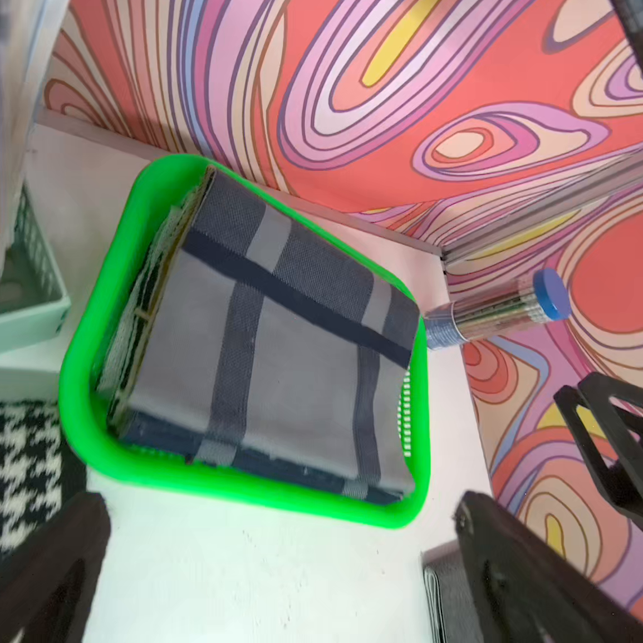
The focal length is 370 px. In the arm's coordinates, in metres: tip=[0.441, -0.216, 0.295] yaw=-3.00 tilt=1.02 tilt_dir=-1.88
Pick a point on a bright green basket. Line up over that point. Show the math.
Bright green basket: at (165, 182)
Where the gripper would land: (80, 489)
Gap right in the picture: about 0.009 m
Gap up in the picture: about 0.230 m
Picture right, in the arm's axes = (cos(yaw), sin(yaw)) = (cos(-3.00), sin(-3.00)) = (-0.990, -0.141)
Picture up, in the arm's axes = (-sin(yaw), cos(yaw)) = (0.141, -0.990)
Move = gap right * picture right + gap up * picture up = 0.009 * (-0.990, -0.141) + 0.230 * (0.141, -0.990) = (0.024, -0.229) m
Goal = tip + move = (0.441, -0.216) + (0.024, -0.229) = (0.465, -0.445) m
Length of the move = sqrt(0.024^2 + (-0.229)^2) = 0.230 m
Lined up before moving (within 0.02 m)? 0.230 >= 0.02, so no
